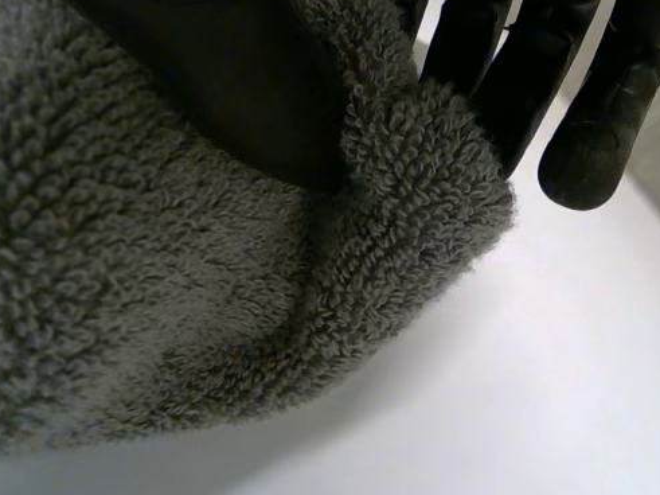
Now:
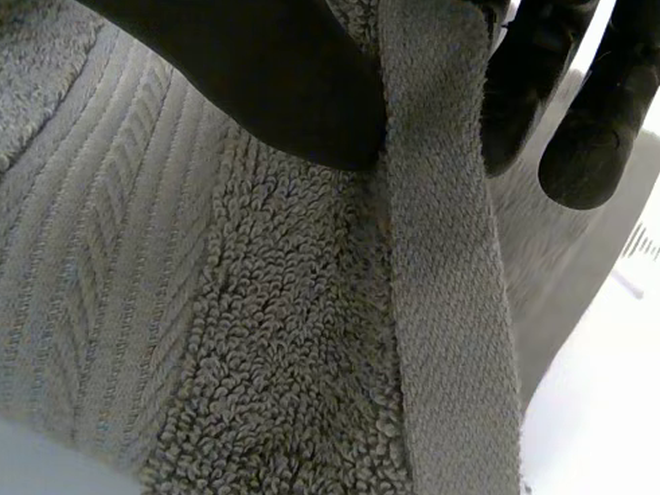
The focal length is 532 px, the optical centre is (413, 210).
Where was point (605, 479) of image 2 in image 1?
out of view
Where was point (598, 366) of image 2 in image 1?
out of view
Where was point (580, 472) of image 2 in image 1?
out of view
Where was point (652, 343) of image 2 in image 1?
out of view
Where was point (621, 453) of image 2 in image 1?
out of view
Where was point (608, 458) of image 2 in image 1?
out of view
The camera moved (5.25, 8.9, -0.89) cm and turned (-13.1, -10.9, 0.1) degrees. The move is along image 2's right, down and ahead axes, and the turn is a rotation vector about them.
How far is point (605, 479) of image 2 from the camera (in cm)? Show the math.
In image 1: out of view, so can't triangulate
Estimated depth ≈ 29.6 cm
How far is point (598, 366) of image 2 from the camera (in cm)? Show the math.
In image 1: out of view, so can't triangulate
Estimated depth ≈ 31.6 cm
